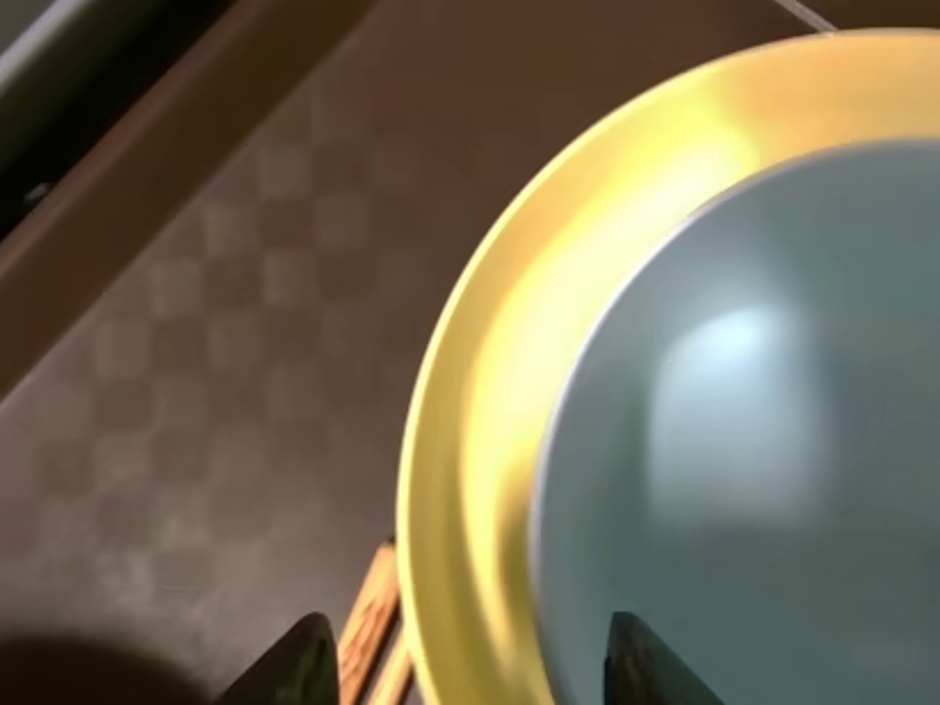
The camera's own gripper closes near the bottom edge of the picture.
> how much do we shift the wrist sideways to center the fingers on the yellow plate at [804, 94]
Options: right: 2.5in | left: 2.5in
right: 2.5in
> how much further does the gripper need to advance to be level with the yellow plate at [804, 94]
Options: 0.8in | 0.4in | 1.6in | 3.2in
3.2in
